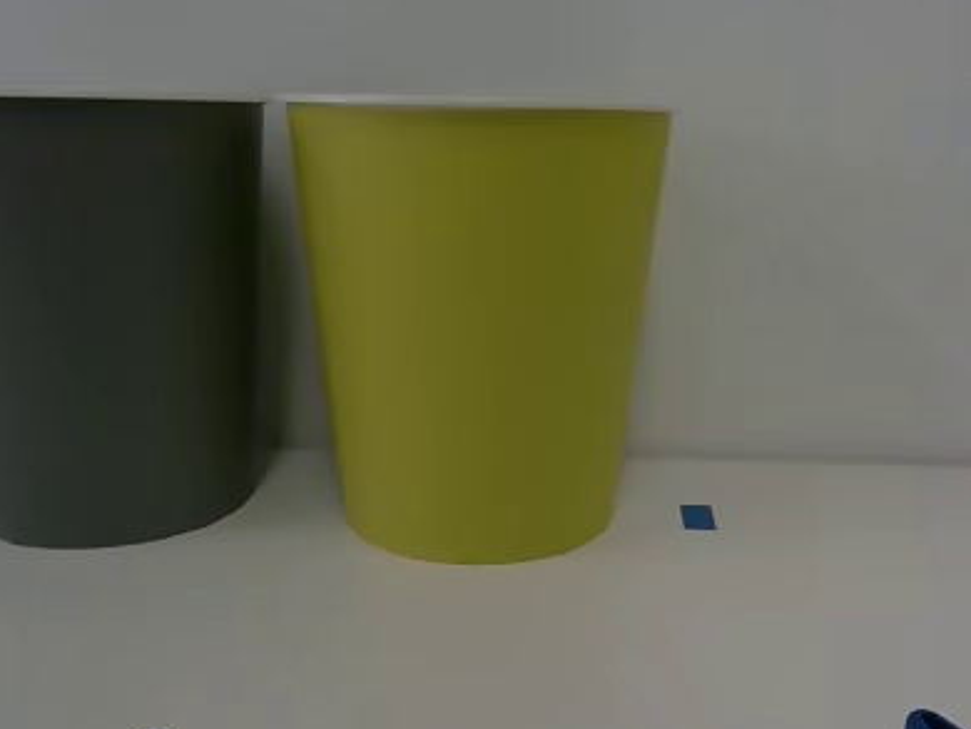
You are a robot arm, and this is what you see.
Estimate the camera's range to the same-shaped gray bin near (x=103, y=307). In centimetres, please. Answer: I'd say 47.1cm.
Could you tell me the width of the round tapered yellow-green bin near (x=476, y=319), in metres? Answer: 0.163m wide.
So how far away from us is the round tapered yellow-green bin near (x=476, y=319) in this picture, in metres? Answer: Depth: 0.456m.
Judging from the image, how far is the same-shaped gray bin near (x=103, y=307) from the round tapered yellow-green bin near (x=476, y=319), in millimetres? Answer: Roughly 183mm in a straight line.
